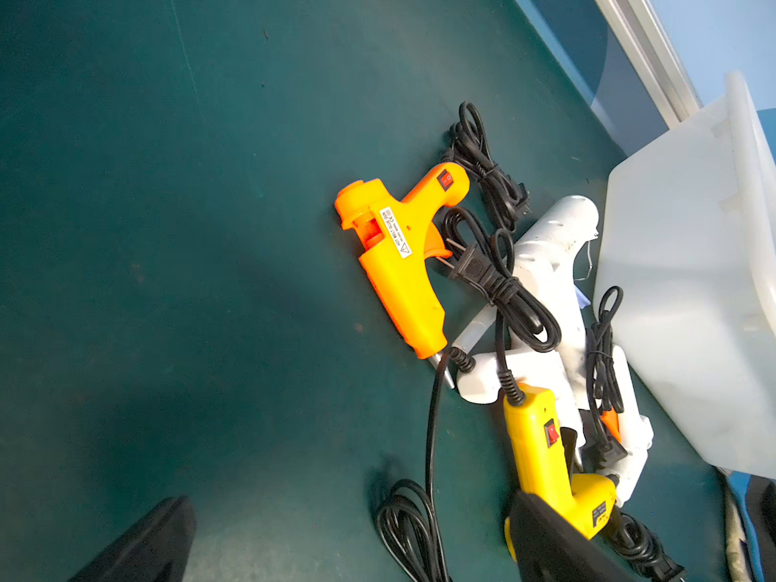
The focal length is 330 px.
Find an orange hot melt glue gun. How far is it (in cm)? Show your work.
Location: (399, 235)
Edge pixels: (403, 199), (435, 353)
Apparent span = sqrt((435 - 403)^2 + (353 - 199)^2) = 157 px
True span ≈ 8.2 cm
Distance = focal length * true span / apparent span = 330 * 8.2 / 157 = 17.2 cm
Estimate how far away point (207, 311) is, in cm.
13.9
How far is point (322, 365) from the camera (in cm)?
16.2
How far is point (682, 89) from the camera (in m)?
0.364
